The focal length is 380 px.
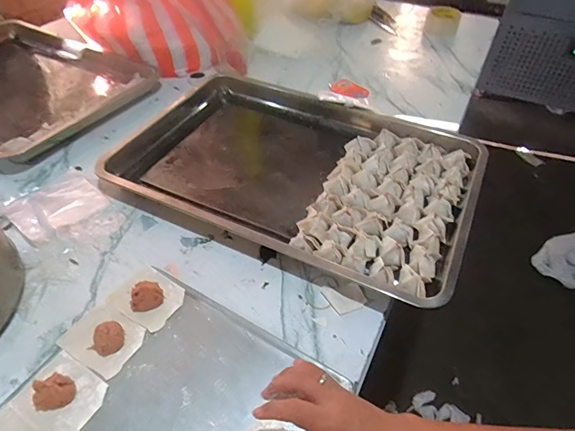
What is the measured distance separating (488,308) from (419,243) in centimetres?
103.8

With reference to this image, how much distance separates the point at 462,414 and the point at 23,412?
40.45 inches

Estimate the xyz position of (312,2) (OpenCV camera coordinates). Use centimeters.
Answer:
(7.5, -63.5, 113.6)

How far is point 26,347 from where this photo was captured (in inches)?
18.55

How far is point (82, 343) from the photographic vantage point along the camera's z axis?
47.1 cm

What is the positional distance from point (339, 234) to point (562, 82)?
5.709ft

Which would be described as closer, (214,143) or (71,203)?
(71,203)

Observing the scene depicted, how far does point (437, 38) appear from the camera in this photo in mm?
1097

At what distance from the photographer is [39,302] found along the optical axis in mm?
515

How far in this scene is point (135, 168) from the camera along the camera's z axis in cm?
68.4

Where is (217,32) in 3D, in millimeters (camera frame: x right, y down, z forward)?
(-168, -438, 913)

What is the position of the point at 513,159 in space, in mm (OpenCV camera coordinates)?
(1073, -265, 1818)

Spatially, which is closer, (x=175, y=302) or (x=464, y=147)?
(x=175, y=302)

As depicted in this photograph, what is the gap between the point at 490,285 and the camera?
139.6 cm

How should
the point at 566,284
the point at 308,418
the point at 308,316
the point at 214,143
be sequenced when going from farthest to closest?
the point at 566,284
the point at 214,143
the point at 308,316
the point at 308,418

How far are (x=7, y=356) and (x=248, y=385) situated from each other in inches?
11.60

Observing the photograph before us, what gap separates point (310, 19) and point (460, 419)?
3.967 feet

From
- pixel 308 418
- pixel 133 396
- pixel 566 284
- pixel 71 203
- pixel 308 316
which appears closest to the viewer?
pixel 308 418

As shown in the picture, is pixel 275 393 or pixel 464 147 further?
pixel 464 147

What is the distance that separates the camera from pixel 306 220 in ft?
1.910

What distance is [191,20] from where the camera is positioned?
0.935 m

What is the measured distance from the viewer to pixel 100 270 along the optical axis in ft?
1.803

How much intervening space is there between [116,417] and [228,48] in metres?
0.810
